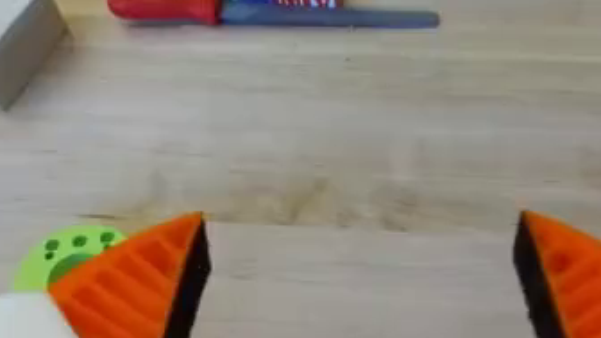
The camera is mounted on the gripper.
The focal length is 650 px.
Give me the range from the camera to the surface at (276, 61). 598 mm
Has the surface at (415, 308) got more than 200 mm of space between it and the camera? yes
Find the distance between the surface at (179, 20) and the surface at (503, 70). 304 mm
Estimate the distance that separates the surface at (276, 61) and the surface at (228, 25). 71 mm
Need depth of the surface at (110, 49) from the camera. 631 mm
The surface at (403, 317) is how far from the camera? 433 mm
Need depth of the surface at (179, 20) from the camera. 636 mm
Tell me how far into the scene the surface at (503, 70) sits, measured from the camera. 562 mm
